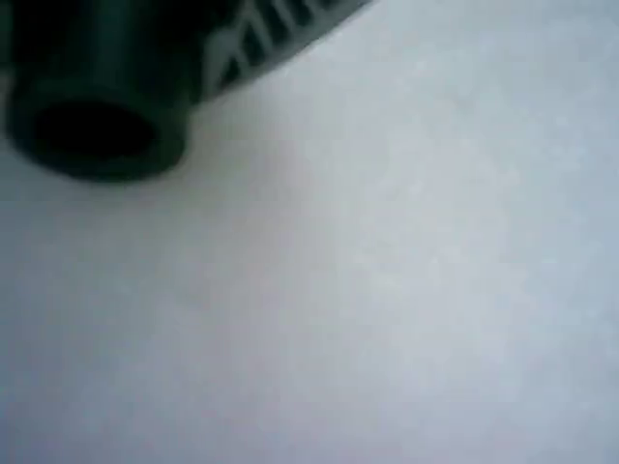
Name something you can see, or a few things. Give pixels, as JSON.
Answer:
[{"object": "dark sleeve", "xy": [98, 116]}]

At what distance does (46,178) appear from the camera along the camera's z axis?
0.393 ft

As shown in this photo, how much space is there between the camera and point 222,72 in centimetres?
7.5
